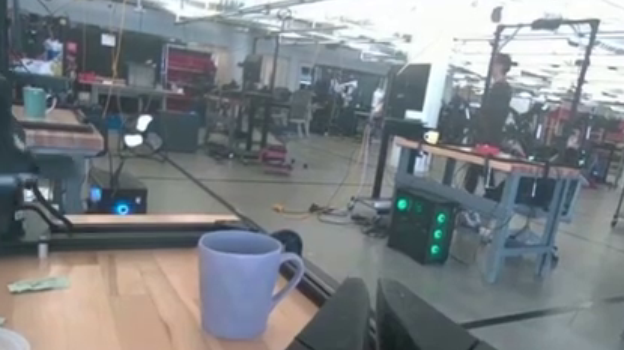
**Question:** Is it a move to the right to line the TCP up with the handle located at 289,257?
**Answer:** no

**Question:** How far should the end effector advance along its axis to be level with the cup located at 232,298? Round it. Tell me briefly.
**Answer:** The cup located at 232,298: 0.35 m.

**Question:** what depth is the handle located at 289,257 at
Round it. Answer in a sentence.
**Answer:** That's 0.55 m.

**Question:** In image terms, is the cup located at 232,298 left of the end effector?
**Answer:** yes

